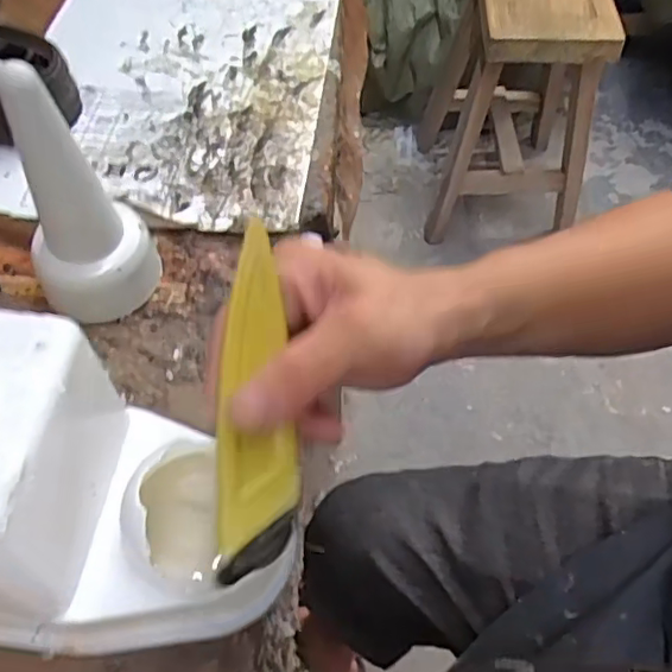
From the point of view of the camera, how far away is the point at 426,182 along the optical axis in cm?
147.3

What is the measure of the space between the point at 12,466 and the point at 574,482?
0.407m

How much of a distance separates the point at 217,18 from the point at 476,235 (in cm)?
87.9

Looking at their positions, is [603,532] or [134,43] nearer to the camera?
[603,532]

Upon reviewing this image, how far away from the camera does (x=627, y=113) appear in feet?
5.154

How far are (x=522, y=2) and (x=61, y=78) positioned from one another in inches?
30.24

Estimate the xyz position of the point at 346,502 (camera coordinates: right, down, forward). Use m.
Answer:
(0.008, 0.135, 0.559)

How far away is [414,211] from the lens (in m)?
1.435

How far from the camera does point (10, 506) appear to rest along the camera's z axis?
23.3 cm

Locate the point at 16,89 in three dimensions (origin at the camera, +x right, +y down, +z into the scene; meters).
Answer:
(-0.142, -0.109, 0.305)

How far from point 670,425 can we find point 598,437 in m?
0.115

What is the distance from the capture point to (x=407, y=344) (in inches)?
10.75

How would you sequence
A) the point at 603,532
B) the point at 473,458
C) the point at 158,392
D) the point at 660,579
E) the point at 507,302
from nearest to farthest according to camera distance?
the point at 507,302 → the point at 158,392 → the point at 660,579 → the point at 603,532 → the point at 473,458

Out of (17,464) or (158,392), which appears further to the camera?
(158,392)

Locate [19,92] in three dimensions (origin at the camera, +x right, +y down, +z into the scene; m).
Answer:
(-0.141, -0.109, 0.307)

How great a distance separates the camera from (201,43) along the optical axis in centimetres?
56.5

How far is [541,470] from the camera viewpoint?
532 millimetres

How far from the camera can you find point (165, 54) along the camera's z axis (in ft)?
1.824

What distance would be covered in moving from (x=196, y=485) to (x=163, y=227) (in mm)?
192

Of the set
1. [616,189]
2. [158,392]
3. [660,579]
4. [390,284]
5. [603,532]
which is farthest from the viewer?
[616,189]

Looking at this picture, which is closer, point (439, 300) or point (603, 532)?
point (439, 300)

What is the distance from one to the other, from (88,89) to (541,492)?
0.462 metres

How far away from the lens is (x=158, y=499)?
321 millimetres
